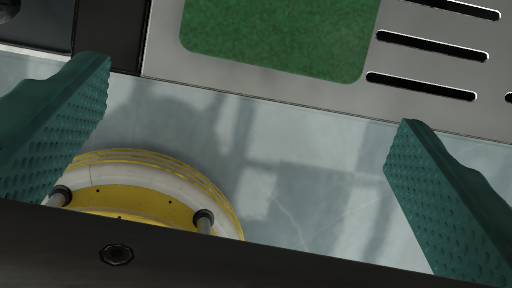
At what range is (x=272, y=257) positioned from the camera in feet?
0.244

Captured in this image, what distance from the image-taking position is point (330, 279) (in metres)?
0.073

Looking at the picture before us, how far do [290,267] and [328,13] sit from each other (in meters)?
0.187

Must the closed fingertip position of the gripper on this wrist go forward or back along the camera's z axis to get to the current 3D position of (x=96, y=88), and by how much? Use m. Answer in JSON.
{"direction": "back", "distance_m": 0.025}

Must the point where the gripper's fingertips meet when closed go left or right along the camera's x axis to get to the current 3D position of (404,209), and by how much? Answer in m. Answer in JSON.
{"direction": "right", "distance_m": 0.052}

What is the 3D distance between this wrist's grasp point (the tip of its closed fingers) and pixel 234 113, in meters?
1.029

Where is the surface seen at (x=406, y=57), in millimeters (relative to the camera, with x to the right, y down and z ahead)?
(88, -50, 282)

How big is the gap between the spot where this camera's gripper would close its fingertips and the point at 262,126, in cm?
104.3

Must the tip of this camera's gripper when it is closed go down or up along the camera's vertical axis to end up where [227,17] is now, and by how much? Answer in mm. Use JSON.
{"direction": "up", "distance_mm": 50}

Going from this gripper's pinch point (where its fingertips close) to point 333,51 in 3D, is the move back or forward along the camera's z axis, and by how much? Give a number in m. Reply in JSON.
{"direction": "forward", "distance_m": 0.058}

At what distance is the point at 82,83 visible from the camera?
0.146m

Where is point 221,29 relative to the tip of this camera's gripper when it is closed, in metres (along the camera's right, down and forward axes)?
(-0.016, -0.044, 0.049)

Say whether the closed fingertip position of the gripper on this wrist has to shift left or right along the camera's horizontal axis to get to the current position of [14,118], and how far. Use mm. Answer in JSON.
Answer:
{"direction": "left", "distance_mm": 57}

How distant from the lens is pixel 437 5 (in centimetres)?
34.3

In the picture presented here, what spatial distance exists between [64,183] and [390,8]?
34.68 inches

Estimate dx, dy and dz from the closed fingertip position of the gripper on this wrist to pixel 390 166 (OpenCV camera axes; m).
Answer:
(0.053, 0.020, 0.001)

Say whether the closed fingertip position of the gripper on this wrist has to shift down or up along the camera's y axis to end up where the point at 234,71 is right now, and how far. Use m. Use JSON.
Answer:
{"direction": "up", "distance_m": 0.030}

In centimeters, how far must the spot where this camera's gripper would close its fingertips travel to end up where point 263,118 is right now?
104.0

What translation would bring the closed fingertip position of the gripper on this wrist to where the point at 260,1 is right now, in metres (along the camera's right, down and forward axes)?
(0.003, -0.058, 0.048)

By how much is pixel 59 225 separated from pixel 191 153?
1160 millimetres
